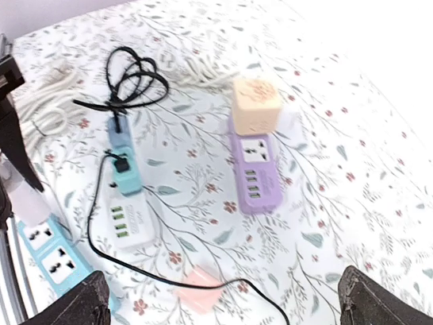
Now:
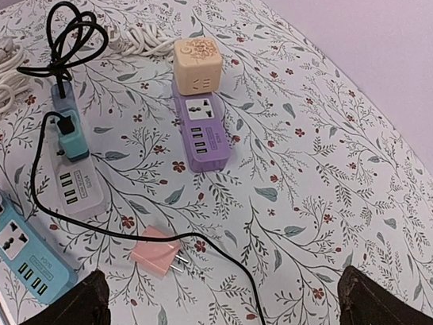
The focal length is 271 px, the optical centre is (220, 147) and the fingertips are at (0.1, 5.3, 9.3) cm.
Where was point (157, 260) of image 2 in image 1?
[199, 298]
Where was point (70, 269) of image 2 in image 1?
[113, 297]
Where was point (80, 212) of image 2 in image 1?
[129, 246]
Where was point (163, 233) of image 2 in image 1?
[209, 272]
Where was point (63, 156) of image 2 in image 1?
[115, 189]
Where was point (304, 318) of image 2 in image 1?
out of view
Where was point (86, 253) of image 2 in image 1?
[131, 284]
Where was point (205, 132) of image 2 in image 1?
[259, 175]
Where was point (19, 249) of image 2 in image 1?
[65, 275]
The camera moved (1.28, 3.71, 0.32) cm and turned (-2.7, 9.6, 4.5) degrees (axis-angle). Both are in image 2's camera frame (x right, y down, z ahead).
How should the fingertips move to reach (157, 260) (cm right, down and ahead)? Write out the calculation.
Match in image 1: (199, 298)
Lens distortion: too large to triangulate
Depth by eye ≈ 25.4 cm
Right of the camera ≈ -6.4 cm
Down from the camera ≈ 11.4 cm
Offset = (right, down, depth) - fingertips = (-6.4, 11.4, 25.4) - (0.1, 5.3, 9.3) = (-6.5, 6.1, 16.1) cm
Between the fingers? no
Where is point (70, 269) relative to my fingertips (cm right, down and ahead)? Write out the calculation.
Match in image 1: (113, 297)
Lens distortion: too large to triangulate
Depth by eye ≈ 23.3 cm
Right of the camera ≈ -15.6 cm
Down from the camera ≈ 12.7 cm
Offset = (right, down, depth) - fingertips = (-15.6, 12.7, 23.3) - (0.1, 5.3, 9.3) = (-15.7, 7.4, 14.0) cm
Between the fingers? no
